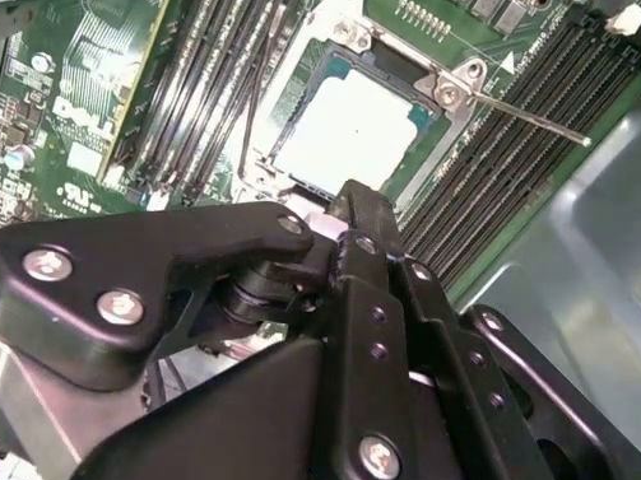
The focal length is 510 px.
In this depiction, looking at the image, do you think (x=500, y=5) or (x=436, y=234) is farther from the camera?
(x=436, y=234)

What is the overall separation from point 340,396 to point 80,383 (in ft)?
0.114

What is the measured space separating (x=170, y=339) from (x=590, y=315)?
0.149 meters

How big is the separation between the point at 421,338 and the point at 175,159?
0.152 m

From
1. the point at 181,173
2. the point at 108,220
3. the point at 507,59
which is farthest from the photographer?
the point at 181,173

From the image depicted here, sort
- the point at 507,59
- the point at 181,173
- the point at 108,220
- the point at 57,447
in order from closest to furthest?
the point at 57,447
the point at 108,220
the point at 507,59
the point at 181,173

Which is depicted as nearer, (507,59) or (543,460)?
(543,460)

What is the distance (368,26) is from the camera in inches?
7.38

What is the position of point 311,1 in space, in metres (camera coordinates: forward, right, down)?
(0.186, -0.003, -0.088)

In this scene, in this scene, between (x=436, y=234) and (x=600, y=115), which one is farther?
(x=436, y=234)

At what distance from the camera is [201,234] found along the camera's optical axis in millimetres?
93

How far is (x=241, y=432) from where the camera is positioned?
0.065 metres

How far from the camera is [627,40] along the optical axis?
0.178 metres

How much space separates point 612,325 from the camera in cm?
16.7

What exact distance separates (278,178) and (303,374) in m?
0.148

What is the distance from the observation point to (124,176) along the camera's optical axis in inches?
8.27

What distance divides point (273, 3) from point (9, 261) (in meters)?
0.153

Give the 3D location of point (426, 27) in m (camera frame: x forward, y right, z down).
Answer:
(0.190, 0.040, -0.081)

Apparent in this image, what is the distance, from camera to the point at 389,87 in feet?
0.649

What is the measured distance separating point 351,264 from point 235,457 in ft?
0.183

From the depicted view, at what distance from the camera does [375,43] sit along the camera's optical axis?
0.629 ft

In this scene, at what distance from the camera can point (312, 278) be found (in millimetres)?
110

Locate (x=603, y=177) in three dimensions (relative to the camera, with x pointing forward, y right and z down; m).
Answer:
(0.207, 0.118, -0.026)
